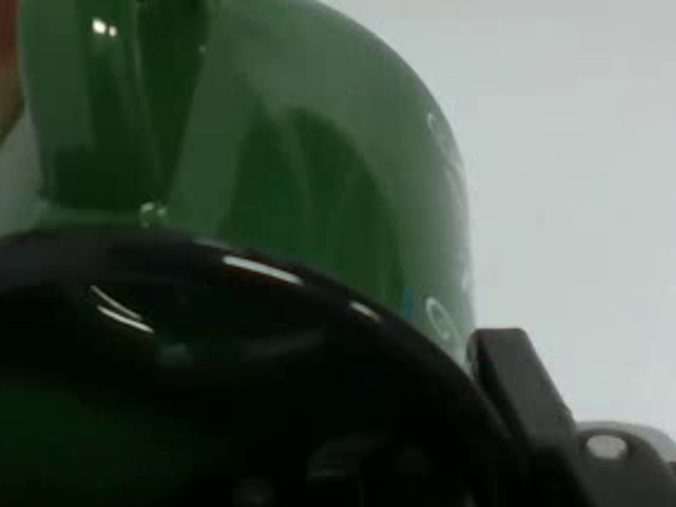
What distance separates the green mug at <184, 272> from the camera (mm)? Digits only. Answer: 140
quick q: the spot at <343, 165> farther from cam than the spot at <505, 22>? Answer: no
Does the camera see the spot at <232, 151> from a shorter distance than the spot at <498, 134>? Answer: yes
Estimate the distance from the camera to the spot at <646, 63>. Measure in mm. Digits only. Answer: 336
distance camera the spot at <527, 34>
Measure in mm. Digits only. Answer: 340
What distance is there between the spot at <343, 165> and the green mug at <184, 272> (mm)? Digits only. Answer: 37
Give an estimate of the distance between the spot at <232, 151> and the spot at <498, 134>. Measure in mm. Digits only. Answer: 180
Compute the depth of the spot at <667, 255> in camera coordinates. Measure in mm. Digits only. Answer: 324
